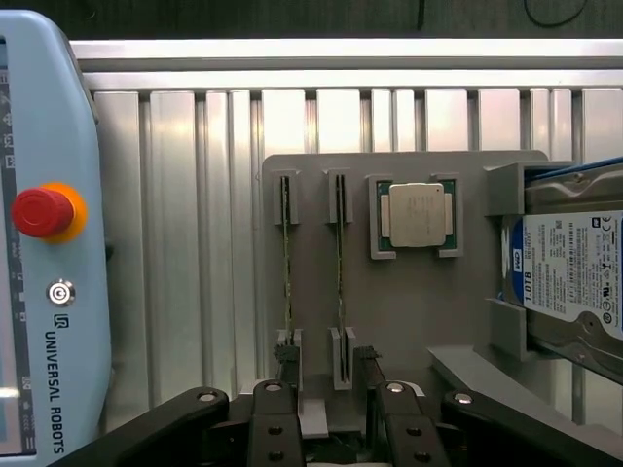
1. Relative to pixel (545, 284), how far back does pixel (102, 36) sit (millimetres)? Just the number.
866
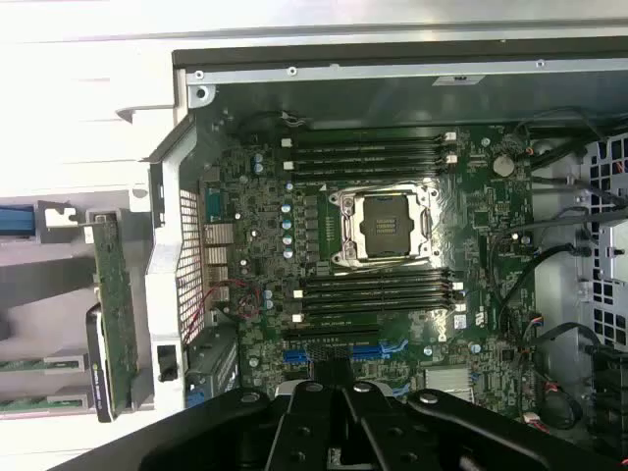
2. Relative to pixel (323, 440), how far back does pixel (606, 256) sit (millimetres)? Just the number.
270
